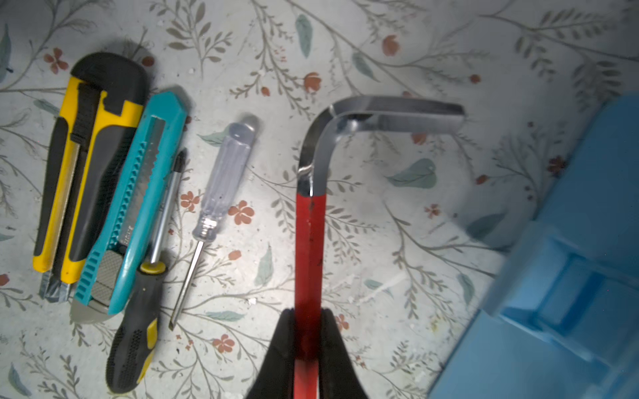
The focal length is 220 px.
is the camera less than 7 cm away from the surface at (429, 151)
No.
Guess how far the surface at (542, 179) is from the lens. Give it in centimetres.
The camera is 15.3 cm from the surface at (542, 179).
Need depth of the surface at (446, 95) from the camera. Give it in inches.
Close to 5.7 in.
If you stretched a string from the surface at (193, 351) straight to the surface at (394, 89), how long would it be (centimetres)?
Estimated: 22.8 cm.
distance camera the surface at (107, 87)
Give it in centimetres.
It's roughly 12.7 cm from the lens.
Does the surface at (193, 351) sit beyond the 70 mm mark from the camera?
Yes.
